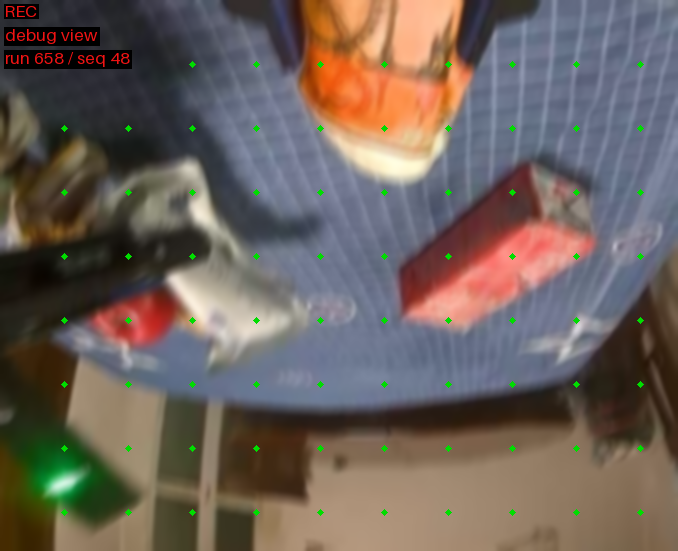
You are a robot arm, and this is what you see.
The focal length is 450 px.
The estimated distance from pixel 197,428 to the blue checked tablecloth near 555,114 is 2.6 meters.
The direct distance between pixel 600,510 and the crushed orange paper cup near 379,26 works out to 2.5 meters.
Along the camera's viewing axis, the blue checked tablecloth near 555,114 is 0.2 meters out.
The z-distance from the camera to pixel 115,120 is 0.2 meters.
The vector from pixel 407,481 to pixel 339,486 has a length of 0.3 meters.
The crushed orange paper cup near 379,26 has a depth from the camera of 0.1 meters.
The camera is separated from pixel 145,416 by 2.5 meters.
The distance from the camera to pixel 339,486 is 2.1 meters.
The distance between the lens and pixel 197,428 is 2.5 meters.
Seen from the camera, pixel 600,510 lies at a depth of 1.8 meters.
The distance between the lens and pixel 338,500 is 2.1 meters.
